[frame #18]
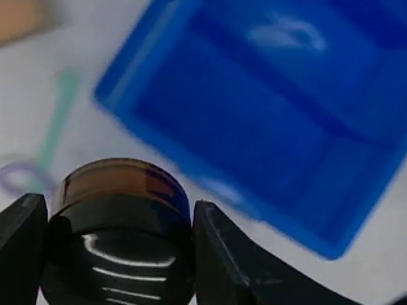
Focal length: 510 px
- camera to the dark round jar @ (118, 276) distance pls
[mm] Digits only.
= 134
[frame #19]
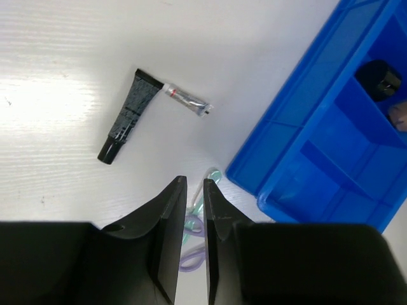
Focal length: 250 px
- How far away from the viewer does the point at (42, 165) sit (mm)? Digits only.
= 238
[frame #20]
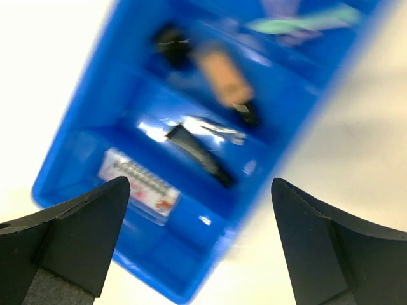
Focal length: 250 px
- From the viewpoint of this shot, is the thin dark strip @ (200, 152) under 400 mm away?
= yes
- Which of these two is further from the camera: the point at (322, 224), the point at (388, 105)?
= point at (388, 105)
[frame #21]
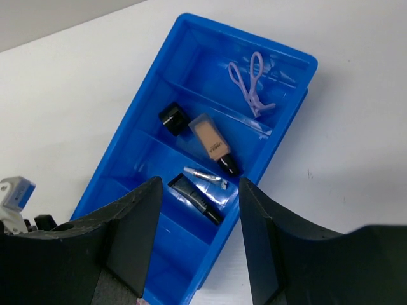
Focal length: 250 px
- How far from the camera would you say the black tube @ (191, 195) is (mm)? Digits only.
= 363
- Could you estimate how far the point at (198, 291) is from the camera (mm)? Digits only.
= 363
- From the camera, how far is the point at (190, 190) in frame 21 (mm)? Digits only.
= 367
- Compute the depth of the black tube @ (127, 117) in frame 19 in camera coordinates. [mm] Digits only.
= 240
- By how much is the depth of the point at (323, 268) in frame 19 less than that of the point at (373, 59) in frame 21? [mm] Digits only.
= 308
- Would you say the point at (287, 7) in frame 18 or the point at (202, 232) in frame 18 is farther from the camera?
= point at (287, 7) in frame 18
